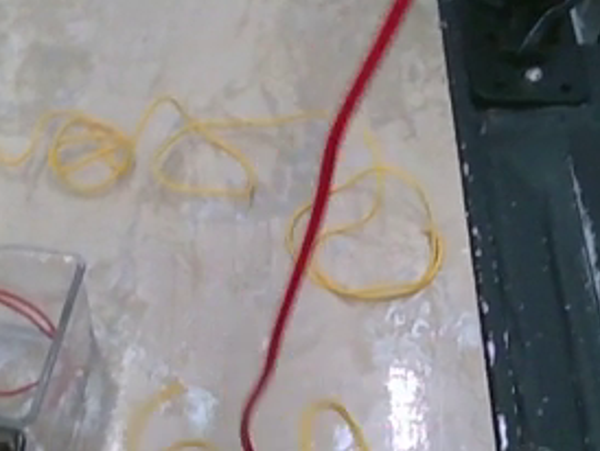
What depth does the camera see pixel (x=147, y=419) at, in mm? 391 mm
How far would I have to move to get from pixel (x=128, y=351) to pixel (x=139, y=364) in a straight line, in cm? 1 cm
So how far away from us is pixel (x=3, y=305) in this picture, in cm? 42 cm
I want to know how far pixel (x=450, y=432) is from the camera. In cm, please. 40 cm
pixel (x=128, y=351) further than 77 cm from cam no
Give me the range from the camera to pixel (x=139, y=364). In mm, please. 408 mm
